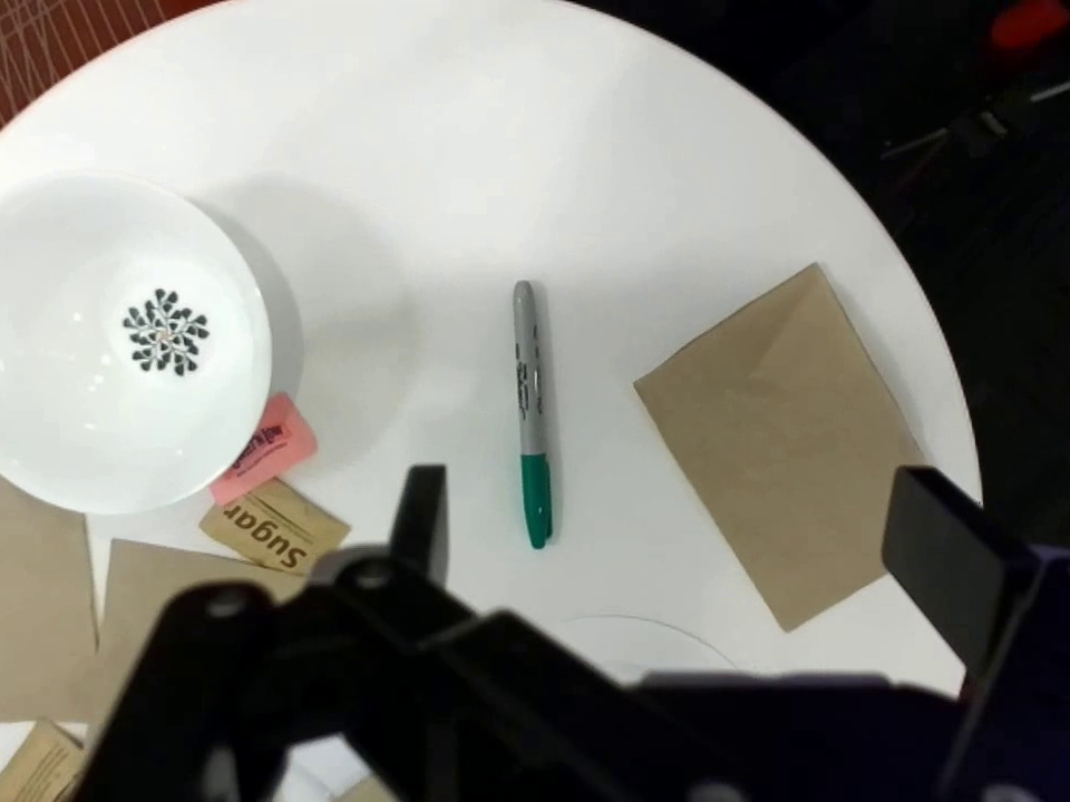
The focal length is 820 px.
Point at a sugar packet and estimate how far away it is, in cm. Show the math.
Location: (273, 528)
Edge pixels: (251, 561), (297, 493)
Span in the image = √((297 - 251)² + (561 - 493)²) = 82 px
Real span ≈ 4.5 cm
Distance from the camera = focal length · real span / span in the image = 820 · 4.5 / 82 = 45.0 cm
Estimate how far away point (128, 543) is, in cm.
43.4
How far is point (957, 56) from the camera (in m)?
1.068
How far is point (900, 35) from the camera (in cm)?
106.5
